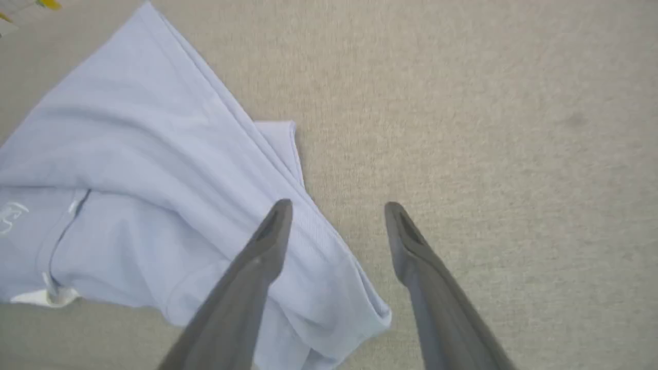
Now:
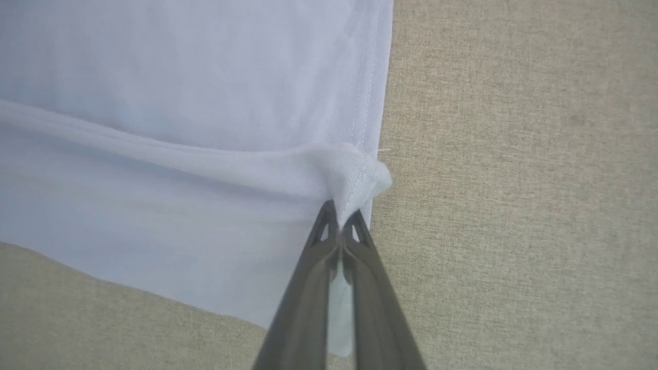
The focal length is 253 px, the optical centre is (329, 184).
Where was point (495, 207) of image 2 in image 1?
[419, 93]
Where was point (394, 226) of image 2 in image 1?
[345, 123]
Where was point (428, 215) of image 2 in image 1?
[369, 110]
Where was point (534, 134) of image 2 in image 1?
[437, 40]
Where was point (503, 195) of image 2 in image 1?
[423, 84]
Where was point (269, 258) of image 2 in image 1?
[254, 164]
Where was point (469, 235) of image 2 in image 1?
[404, 117]
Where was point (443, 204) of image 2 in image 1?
[379, 100]
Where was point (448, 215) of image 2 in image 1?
[384, 106]
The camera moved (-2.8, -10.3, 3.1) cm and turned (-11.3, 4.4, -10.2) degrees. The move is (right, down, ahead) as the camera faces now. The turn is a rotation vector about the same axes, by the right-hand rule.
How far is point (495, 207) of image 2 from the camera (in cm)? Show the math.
In image 1: (419, 93)
Lens distortion: small
With the camera's turn undone = (419, 93) rotated by (11.3, -4.4, 10.2) degrees = (425, 53)
Disparity in y = 53 − 207 = -154 px
Pixels from centre = 53 − 184 = -131 px
Depth = (focal length × move down − pixels from centre × move ahead) / disparity = (253 × (-10.3) − (-131) × 3.1) / (-154) = (-2605.9 − (-406.1)) / (-154) = -2199.8 / (-154) = 14.3 cm
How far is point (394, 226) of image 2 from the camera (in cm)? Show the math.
In image 1: (345, 123)
Lens distortion: small
With the camera's turn undone = (345, 123) rotated by (11.3, -4.4, 10.2) degrees = (342, 70)
Disparity in y = 70 − 226 = -156 px
Pixels from centre = 70 − 184 = -114 px
Depth = (focal length × move down − pixels from centre × move ahead) / disparity = (253 × (-10.3) − (-114) × 3.1) / (-156) = (-2605.9 − (-353.4)) / (-156) = -2252.5 / (-156) = 14.4 cm
